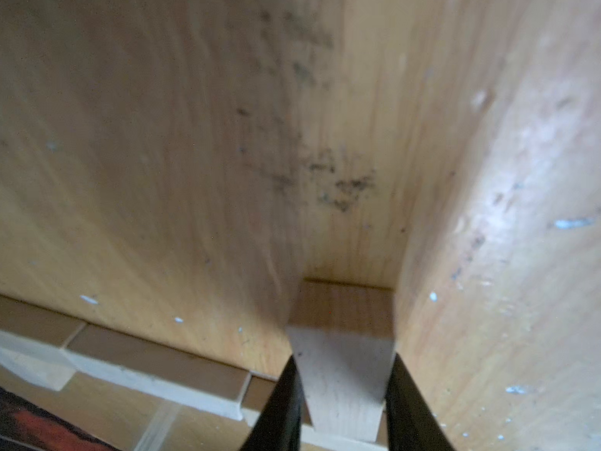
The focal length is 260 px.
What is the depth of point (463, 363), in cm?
9.0
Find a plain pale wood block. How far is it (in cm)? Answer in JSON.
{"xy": [341, 322], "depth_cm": 6.6}
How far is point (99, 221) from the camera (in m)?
0.081
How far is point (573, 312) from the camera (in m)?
0.066
